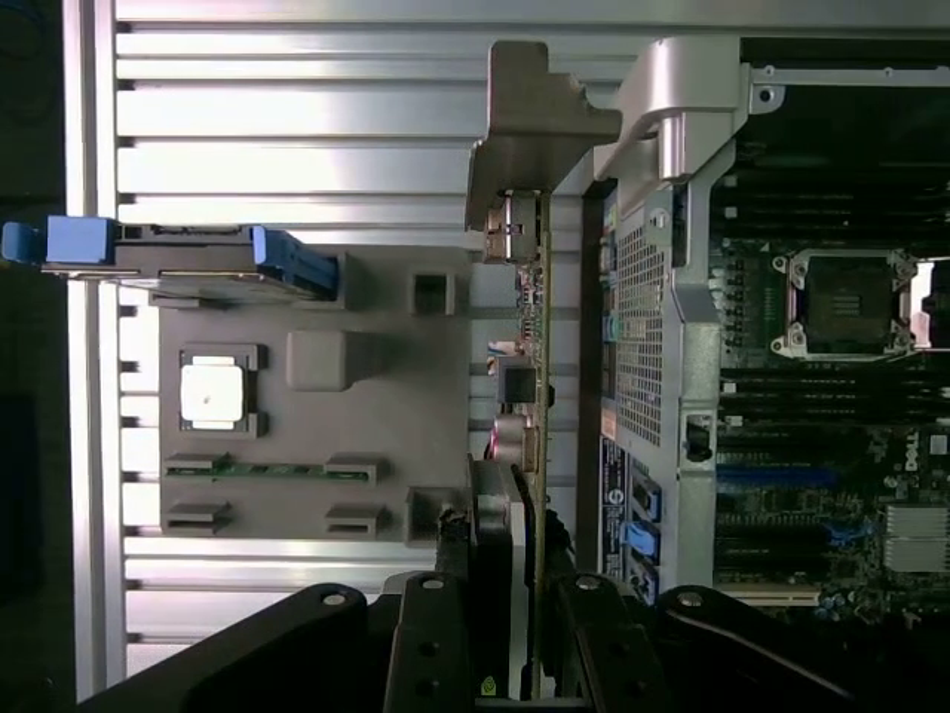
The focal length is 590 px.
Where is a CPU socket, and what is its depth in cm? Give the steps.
Location: (849, 296)
Edges: (787, 305), (910, 305)
Apparent span = 910 − 787 = 123 px
True span ≈ 8.3 cm
Depth = focal length × true span ÷ apparent span = 590 × 8.3 ÷ 123 = 39.8 cm
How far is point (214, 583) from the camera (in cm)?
42.2
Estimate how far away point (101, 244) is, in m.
0.254
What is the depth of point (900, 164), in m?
0.377
